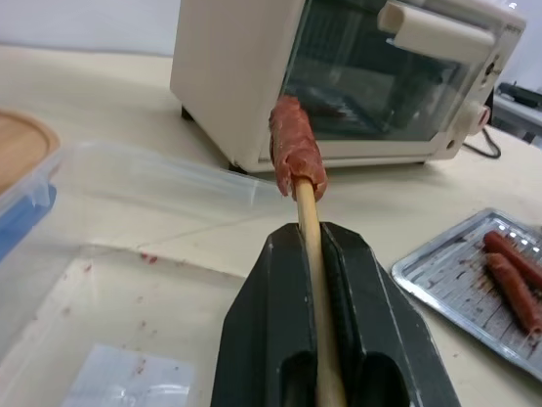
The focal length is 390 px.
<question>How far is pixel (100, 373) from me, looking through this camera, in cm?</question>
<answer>~17 cm</answer>
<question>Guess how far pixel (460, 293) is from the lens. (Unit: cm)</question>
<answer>~29 cm</answer>
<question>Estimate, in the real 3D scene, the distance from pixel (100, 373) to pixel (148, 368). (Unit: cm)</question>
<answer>~2 cm</answer>
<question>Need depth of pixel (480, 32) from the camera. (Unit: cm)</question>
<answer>~32 cm</answer>
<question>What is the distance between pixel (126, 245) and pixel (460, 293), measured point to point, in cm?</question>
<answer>~24 cm</answer>
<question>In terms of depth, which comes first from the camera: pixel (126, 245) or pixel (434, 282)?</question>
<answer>pixel (126, 245)</answer>
